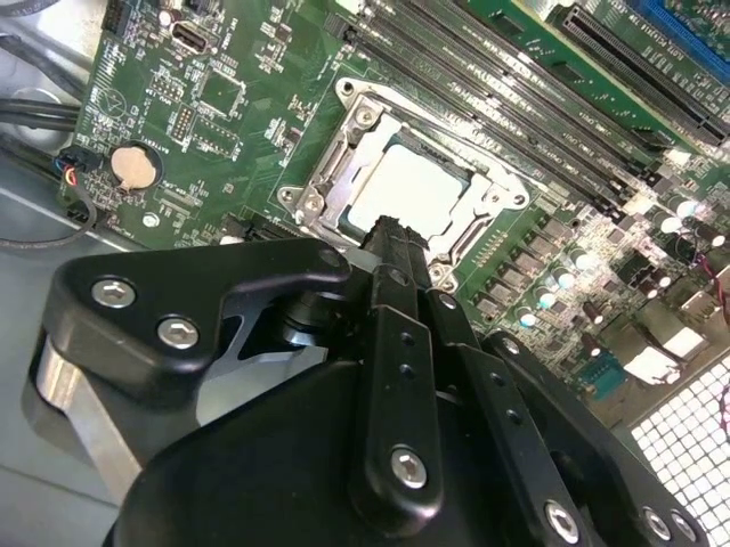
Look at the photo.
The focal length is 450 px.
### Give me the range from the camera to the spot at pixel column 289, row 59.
0.186 m

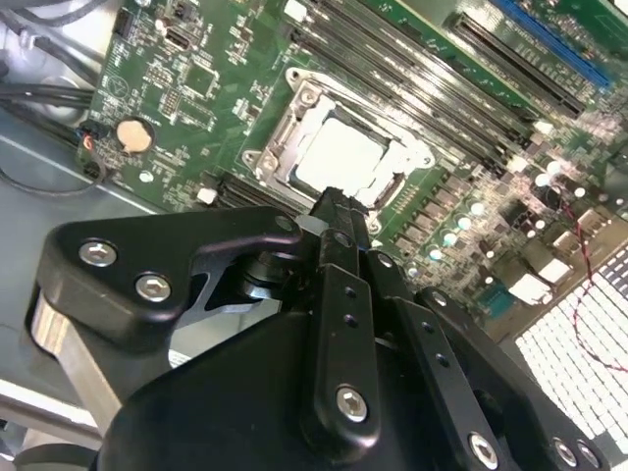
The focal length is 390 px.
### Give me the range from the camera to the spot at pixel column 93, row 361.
0.064 m

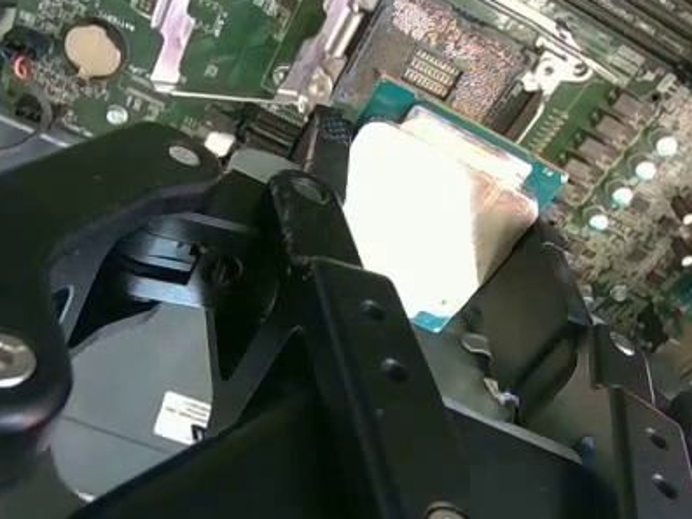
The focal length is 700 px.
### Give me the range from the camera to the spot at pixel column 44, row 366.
0.064 m

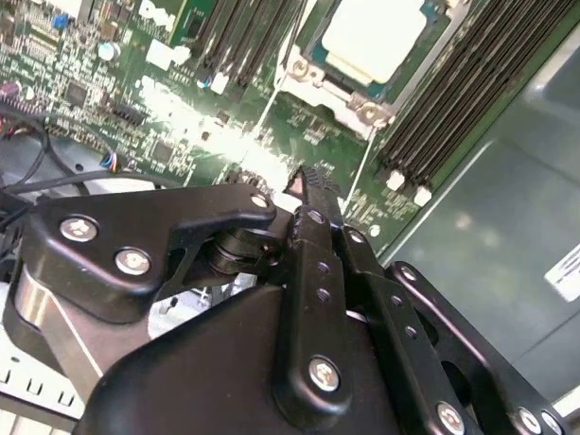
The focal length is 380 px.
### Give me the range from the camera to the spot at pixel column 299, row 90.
0.210 m

